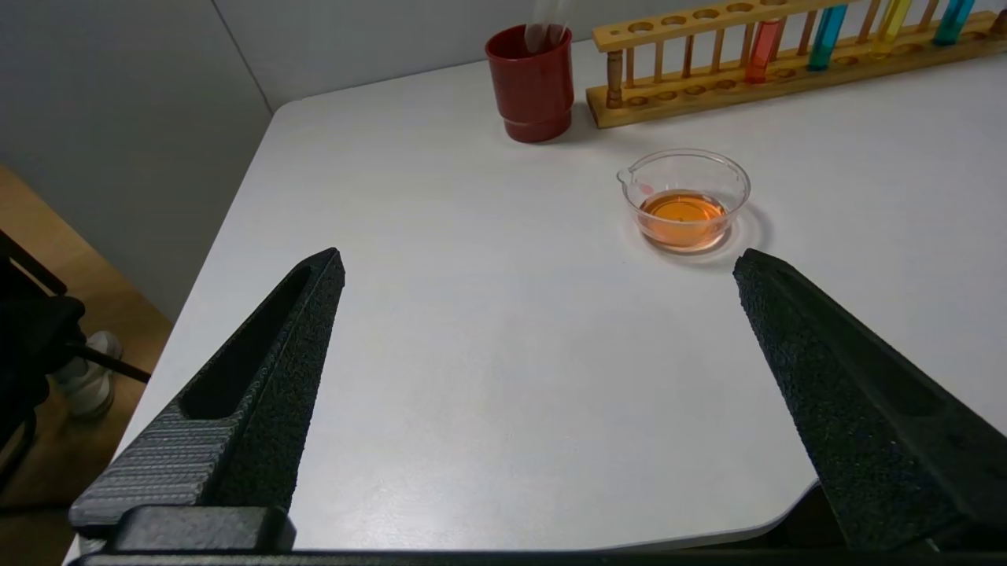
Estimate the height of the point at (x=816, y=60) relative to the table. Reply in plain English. The point at (x=816, y=60) is 1.8 cm above the table.
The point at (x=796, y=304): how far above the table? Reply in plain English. Measured up from the table, the point at (x=796, y=304) is at 19.5 cm.
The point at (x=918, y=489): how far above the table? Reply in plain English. Relative to the table, the height of the point at (x=918, y=489) is 20.3 cm.
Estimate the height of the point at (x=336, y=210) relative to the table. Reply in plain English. Relative to the table, the height of the point at (x=336, y=210) is 0.0 cm.
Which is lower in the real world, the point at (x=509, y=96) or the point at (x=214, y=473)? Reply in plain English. Of the point at (x=509, y=96) and the point at (x=214, y=473), the point at (x=509, y=96) is lower.
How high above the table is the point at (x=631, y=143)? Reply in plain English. Measured up from the table, the point at (x=631, y=143) is at 0.0 cm.
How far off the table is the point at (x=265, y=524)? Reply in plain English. Relative to the table, the height of the point at (x=265, y=524) is 22.1 cm.
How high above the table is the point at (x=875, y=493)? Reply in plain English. Measured up from the table, the point at (x=875, y=493) is at 19.4 cm.
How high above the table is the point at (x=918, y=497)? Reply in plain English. Measured up from the table, the point at (x=918, y=497) is at 20.2 cm.
